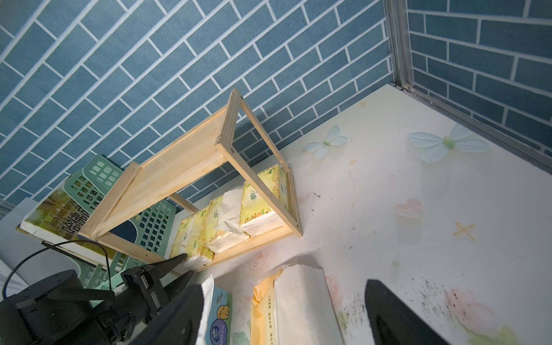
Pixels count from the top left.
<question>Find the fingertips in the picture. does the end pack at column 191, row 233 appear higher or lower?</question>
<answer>Higher</answer>
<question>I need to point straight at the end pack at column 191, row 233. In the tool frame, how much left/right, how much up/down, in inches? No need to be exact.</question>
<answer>Left 8 inches; down 9 inches</answer>
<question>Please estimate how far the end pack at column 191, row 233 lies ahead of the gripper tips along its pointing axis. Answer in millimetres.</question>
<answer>About 285 millimetres</answer>
